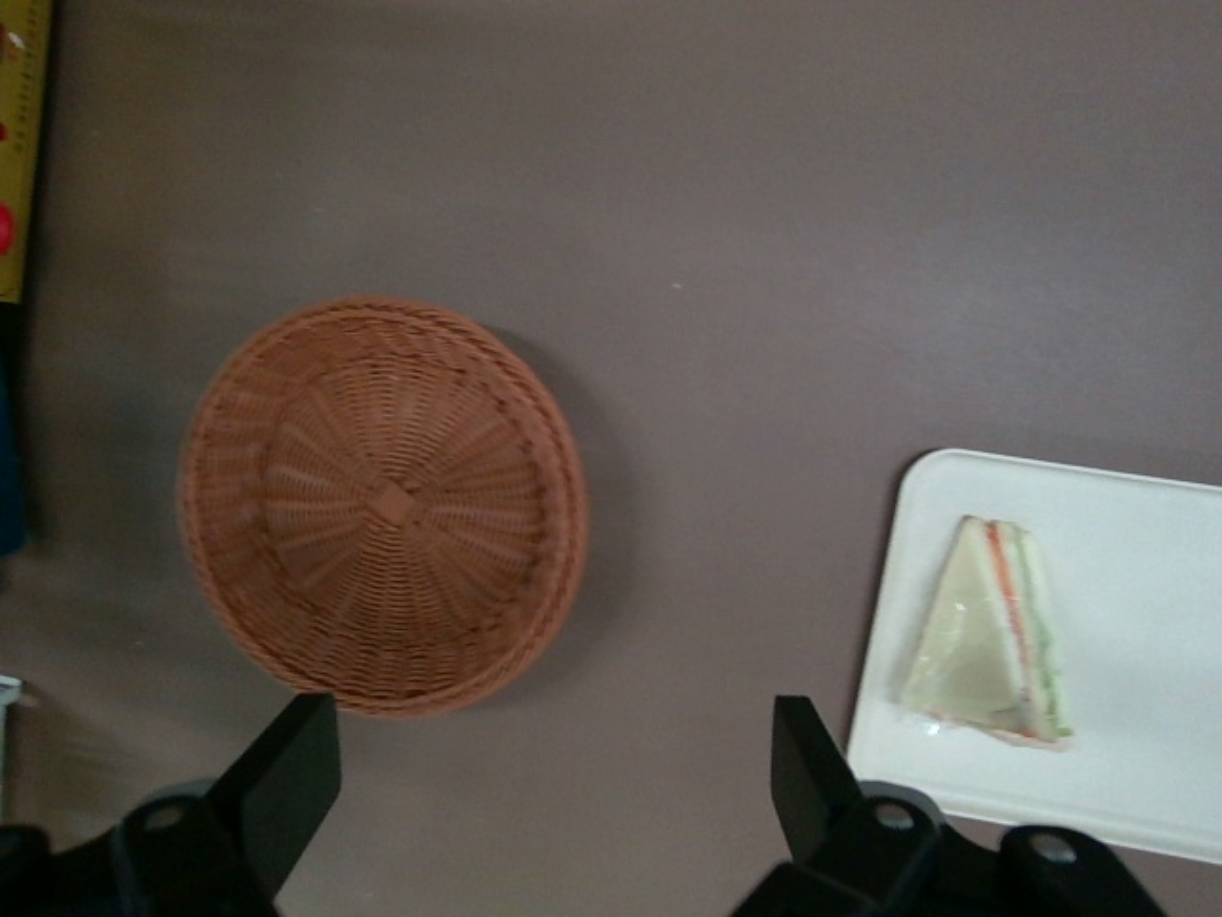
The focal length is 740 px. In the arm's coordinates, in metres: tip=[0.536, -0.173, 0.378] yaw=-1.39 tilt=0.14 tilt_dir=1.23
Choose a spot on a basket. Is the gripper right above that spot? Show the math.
Basket: pixel (384, 509)
Spot straight below the gripper: (658, 489)
Gap right in the image ≈ -0.202 m
Gap up in the image ≈ -0.013 m
Image right, in the arm's axes = (cos(yaw), sin(yaw)) = (cos(-1.39), sin(-1.39)) = (0.180, -0.984)
Image up, in the arm's axes = (-sin(yaw), cos(yaw)) = (0.984, 0.180)
Move = gap right × image right + gap up × image up = -0.202 × (0.180, -0.984) + (-0.013) × (0.984, 0.180) = (-0.049, 0.196) m
New position = tip + move = (0.536, -0.173) + (-0.049, 0.196) = (0.487, 0.023) m
Distance to move = √((-0.049)² + 0.196²) = 0.202 m
Lined up (within 0.02 m)? 0.202 ≥ 0.02, so no
